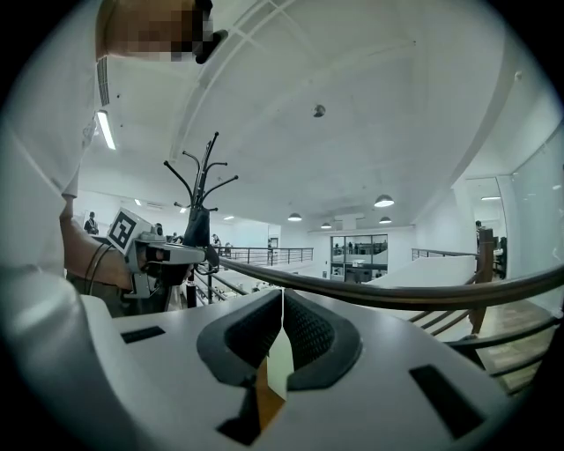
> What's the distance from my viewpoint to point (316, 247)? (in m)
6.98
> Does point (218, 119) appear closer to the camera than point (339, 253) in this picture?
Yes
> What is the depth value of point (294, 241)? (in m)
6.29
